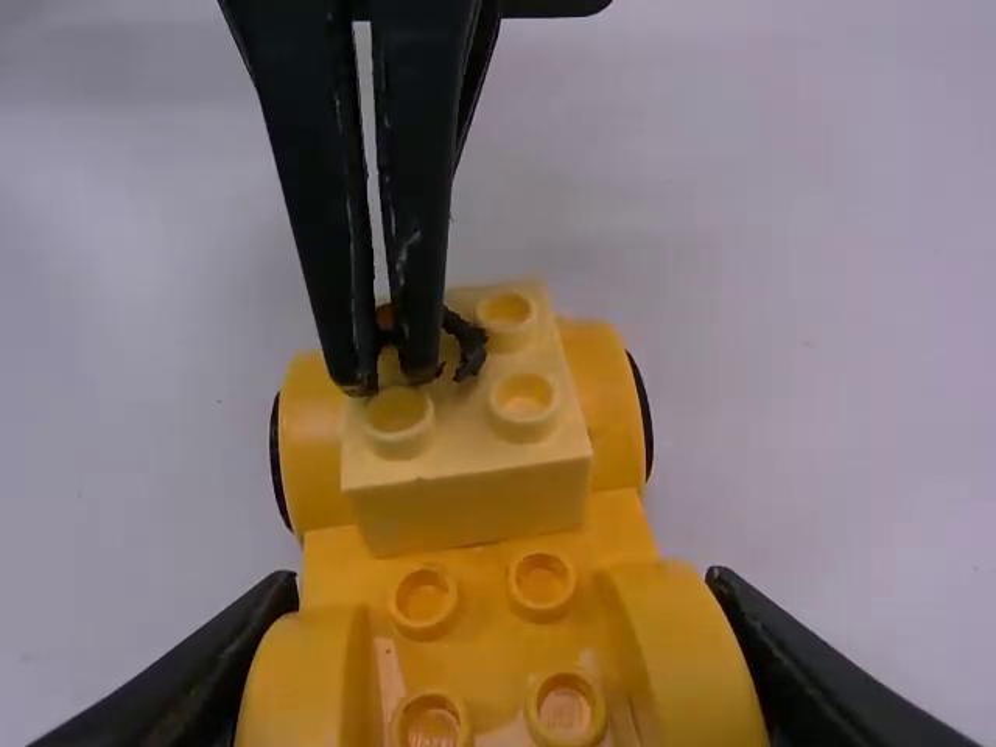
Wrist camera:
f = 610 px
<question>What 3D move, in the hand's own frame, puts the fingertips on the pale yellow block at pixel (469, 515)? (Unit: cm)</question>
<answer>left by 0.5 centimetres, up by 1.9 centimetres, back by 0.2 centimetres</answer>
